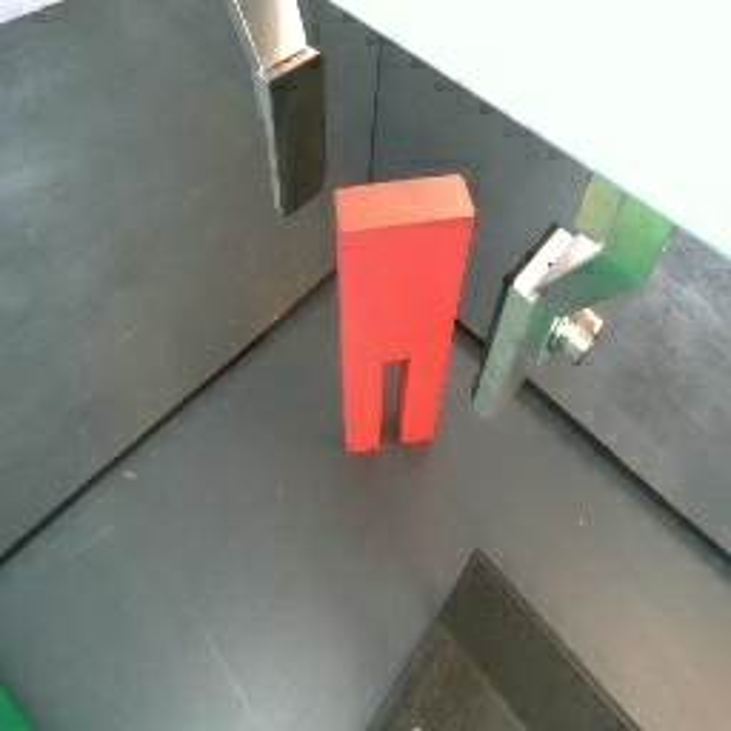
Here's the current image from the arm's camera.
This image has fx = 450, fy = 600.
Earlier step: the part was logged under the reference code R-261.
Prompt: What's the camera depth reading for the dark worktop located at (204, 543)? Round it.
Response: Approx. 29 centimetres.

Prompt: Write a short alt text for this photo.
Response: Red notched block between gripper fingers

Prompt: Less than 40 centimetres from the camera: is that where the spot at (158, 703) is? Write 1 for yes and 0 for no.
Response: 1

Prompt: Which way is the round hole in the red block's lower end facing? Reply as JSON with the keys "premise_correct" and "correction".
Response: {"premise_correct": false, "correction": "The opening in the red block's lower end is a straight-sided slot, not a round hole."}

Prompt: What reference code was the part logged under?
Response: R-261

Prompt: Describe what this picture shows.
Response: A red block with a slot cut into its lower end stands on a dark grey surface near dark walls, with a gripper's two fingers on either side of it.

